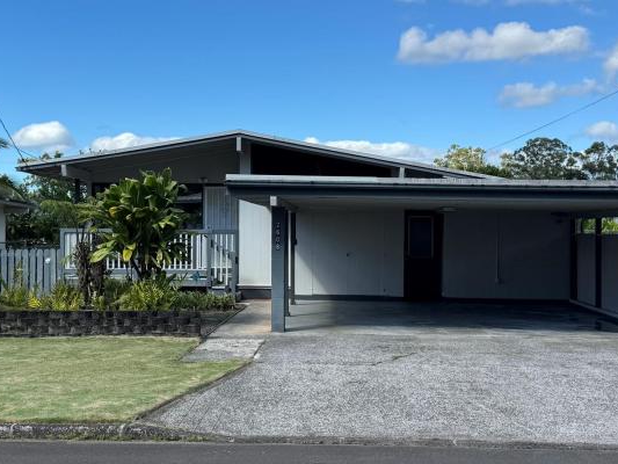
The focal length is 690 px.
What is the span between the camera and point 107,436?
6.25m

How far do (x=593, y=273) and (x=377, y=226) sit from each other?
5.01 m

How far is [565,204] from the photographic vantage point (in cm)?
1207

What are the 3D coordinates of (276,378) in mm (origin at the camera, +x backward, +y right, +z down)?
(-8381, -396, 1783)

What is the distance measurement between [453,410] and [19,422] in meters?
4.28

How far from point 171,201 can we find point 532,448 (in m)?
8.17

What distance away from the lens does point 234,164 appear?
16906 mm

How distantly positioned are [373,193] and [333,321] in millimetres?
3365

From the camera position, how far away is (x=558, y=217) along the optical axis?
17073mm

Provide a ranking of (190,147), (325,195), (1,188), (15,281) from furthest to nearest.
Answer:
(1,188) > (190,147) > (15,281) > (325,195)

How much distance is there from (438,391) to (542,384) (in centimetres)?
134

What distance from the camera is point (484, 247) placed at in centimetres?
1731

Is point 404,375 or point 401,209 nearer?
point 404,375

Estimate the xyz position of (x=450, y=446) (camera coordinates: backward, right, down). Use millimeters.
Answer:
(-6196, 1255, 1902)

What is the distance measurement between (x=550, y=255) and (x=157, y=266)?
32.4 feet

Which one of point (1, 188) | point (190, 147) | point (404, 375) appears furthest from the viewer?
point (1, 188)

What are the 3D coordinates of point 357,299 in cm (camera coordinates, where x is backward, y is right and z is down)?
(-1719, 120, 168)

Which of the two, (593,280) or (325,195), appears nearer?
(325,195)

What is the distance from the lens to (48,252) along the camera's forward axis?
14.7 meters

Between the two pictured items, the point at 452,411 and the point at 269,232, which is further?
the point at 269,232

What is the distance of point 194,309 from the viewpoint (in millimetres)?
14200

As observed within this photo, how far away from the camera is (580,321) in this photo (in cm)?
1382

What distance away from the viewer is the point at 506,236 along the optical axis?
1726cm
